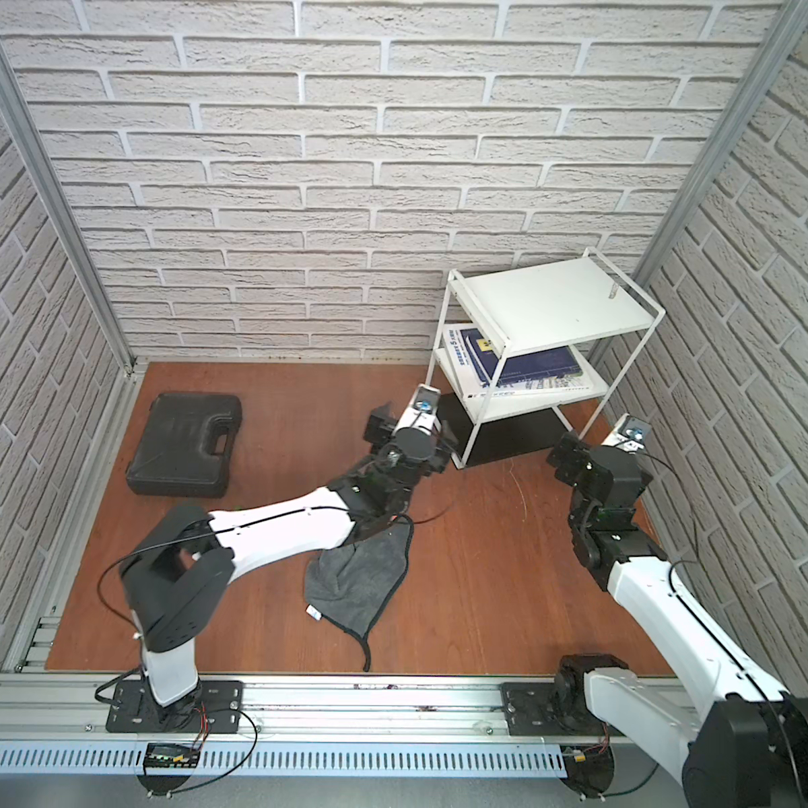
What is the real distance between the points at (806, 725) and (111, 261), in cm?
122.7
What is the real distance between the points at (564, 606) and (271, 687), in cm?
52.0
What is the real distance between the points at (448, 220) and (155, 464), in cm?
76.0
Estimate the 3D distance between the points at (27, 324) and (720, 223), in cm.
124.0
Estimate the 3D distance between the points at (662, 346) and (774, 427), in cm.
30.0
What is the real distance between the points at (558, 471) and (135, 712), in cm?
75.4
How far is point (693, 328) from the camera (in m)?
0.92
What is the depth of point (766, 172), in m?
0.77
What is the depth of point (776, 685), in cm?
42.9
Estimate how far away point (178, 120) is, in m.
0.83
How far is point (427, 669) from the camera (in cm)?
79.8
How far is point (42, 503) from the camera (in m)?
0.92
